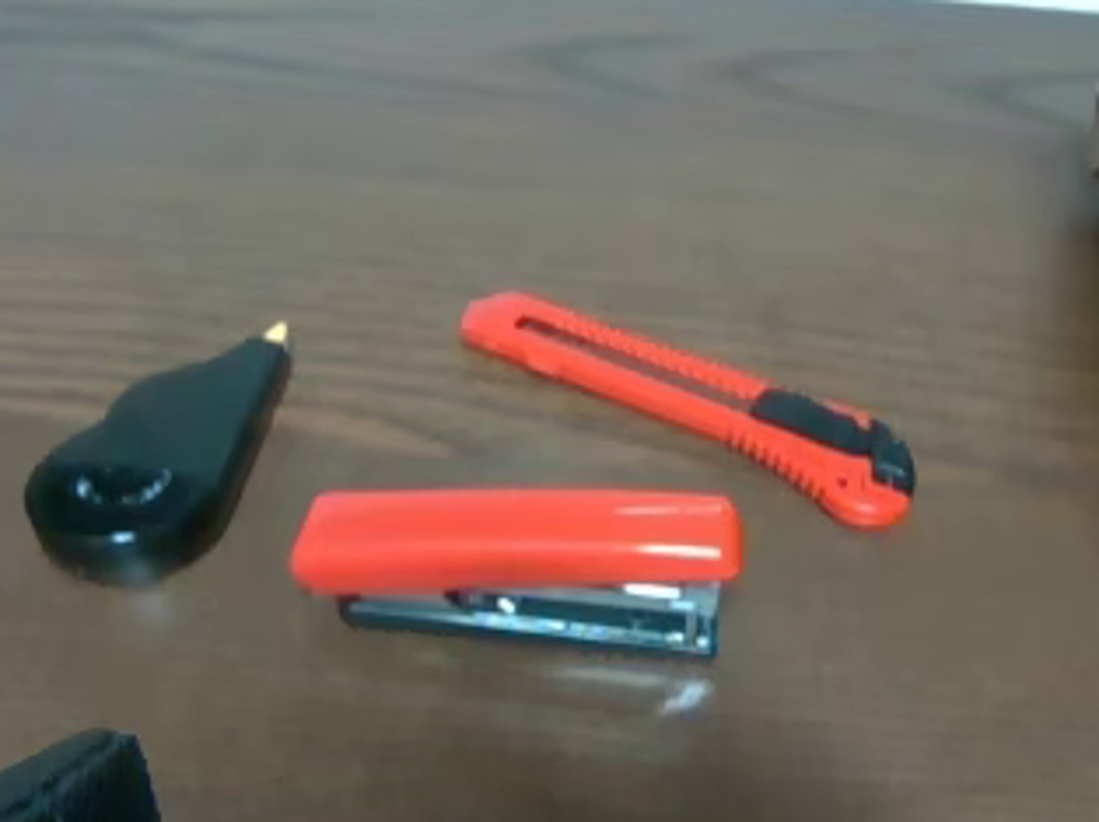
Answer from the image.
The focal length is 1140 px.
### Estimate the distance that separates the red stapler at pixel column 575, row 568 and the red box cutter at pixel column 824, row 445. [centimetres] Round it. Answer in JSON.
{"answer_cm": 9}

